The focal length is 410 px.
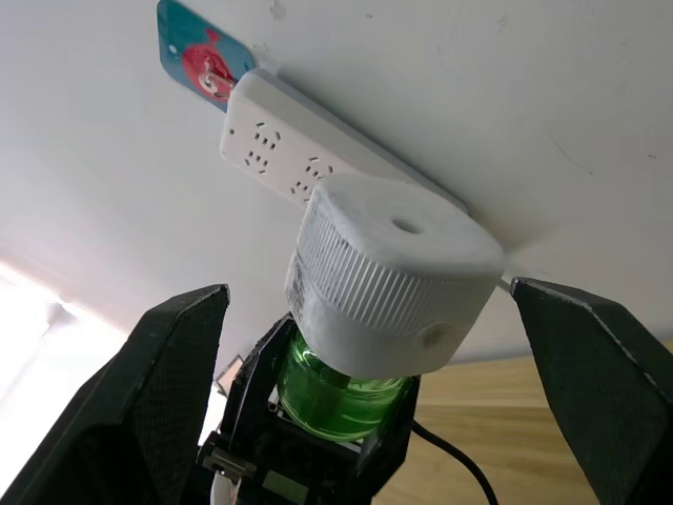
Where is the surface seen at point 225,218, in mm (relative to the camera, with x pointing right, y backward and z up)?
(-128, -463, 37)

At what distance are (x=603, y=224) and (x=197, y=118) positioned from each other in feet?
1.024

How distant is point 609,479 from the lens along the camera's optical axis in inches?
2.68

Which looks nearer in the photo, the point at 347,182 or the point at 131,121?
the point at 347,182

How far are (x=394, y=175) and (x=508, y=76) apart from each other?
0.088 meters

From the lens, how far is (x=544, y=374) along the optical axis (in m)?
0.090

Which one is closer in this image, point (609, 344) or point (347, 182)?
point (609, 344)

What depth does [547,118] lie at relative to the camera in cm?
21.4

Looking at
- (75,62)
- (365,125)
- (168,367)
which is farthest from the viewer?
(75,62)

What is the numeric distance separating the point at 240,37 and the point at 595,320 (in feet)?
0.859

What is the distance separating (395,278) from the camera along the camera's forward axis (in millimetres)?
82

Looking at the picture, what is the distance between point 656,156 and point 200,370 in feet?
0.785

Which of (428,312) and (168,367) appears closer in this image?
(168,367)

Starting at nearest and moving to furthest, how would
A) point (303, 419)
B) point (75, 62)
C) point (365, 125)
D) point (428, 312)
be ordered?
point (428, 312)
point (303, 419)
point (365, 125)
point (75, 62)

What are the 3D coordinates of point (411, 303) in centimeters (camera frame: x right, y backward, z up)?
(1.5, -8.5, -1.1)

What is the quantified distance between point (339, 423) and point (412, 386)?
29mm

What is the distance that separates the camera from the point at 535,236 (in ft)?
0.957

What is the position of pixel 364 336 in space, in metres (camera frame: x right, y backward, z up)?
(0.006, -0.089, -0.019)

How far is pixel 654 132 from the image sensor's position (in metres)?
0.197

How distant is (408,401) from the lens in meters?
0.144

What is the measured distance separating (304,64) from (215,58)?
70 mm

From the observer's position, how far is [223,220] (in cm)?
47.1

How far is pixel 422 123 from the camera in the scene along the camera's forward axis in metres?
0.253
